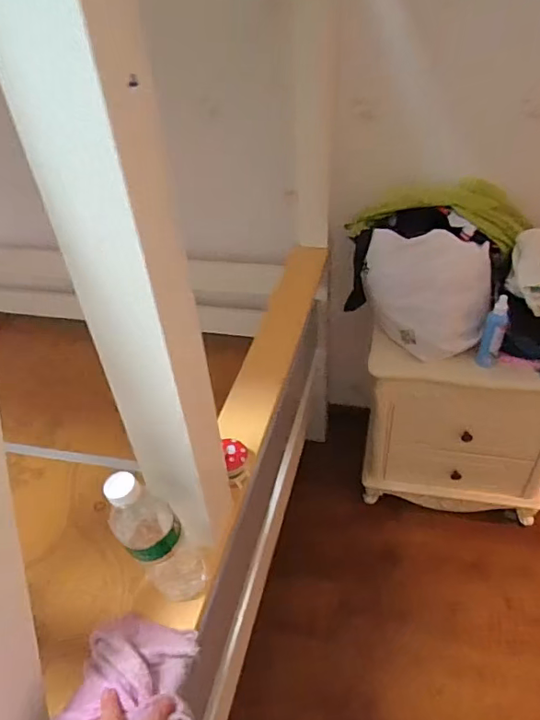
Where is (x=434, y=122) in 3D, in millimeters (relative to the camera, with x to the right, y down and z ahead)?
(425, -603, 1354)

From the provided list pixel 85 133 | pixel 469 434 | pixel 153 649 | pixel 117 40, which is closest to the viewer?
pixel 85 133

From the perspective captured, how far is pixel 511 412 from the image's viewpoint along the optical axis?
1265 mm

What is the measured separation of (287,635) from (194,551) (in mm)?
832

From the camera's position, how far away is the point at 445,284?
1.21 m

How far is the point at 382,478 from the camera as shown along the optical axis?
147.8 cm

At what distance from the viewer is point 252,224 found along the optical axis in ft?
4.68

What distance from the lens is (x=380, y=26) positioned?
124.9cm

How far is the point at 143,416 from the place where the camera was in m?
0.55

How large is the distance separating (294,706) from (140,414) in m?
0.98

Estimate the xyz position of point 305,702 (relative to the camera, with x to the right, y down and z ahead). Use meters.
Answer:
(0.085, 0.810, 1.139)

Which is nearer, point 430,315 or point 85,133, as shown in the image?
point 85,133

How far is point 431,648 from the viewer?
1.22 metres

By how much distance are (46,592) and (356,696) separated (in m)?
0.75

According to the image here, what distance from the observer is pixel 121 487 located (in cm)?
49.8

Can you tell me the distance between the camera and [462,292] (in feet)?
3.98

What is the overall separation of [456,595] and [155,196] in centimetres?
133.8

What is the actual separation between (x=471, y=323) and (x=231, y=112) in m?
0.77

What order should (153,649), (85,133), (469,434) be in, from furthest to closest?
(469,434) > (153,649) > (85,133)

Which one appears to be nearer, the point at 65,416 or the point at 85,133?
the point at 85,133

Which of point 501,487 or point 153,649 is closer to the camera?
point 153,649

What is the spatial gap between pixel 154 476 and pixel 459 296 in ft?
2.95

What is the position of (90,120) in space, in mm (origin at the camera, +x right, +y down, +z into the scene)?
(-121, -160, 366)
